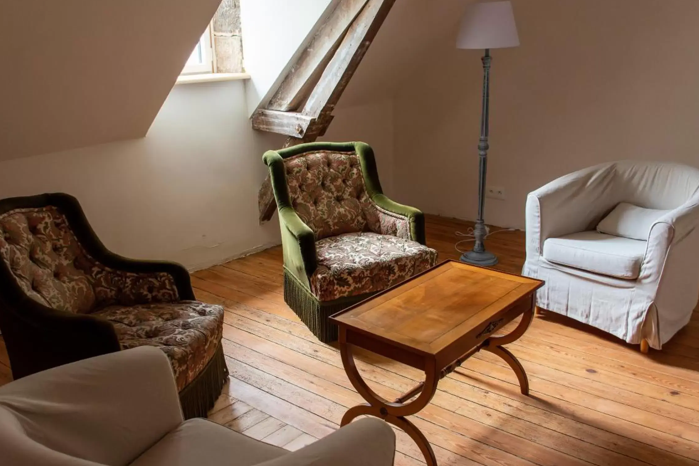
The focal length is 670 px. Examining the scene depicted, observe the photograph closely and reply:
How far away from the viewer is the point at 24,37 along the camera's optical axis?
8.59 feet

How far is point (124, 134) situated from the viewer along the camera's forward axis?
375cm

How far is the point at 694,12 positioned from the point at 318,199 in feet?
8.20

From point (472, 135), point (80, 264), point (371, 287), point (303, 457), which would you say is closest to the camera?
point (303, 457)

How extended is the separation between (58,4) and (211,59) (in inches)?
68.3

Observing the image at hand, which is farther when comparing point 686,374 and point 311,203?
point 311,203

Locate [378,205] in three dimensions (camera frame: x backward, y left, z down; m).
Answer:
(-3.79, -0.16, -0.16)

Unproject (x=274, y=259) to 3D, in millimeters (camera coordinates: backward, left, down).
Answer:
(-4547, 510, 182)

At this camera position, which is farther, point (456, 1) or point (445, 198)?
point (445, 198)

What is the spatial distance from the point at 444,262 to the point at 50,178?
2.10 meters

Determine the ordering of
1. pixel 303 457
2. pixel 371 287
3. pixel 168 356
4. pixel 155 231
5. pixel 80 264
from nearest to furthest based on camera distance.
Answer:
1. pixel 303 457
2. pixel 168 356
3. pixel 80 264
4. pixel 371 287
5. pixel 155 231

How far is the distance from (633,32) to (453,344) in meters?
2.98

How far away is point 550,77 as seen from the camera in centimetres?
467

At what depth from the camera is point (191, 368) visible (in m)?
2.46

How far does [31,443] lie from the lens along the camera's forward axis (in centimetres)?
130

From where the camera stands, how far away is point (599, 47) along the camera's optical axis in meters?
4.42

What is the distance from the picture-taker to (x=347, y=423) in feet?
8.03

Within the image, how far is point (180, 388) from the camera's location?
242 cm

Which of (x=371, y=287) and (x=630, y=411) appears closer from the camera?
(x=630, y=411)

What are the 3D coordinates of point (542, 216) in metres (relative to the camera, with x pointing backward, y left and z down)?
(-3.44, -0.98, -0.08)

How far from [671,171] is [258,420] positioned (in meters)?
2.45

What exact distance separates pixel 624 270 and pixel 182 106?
261cm

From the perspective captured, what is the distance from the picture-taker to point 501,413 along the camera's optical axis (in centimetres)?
270
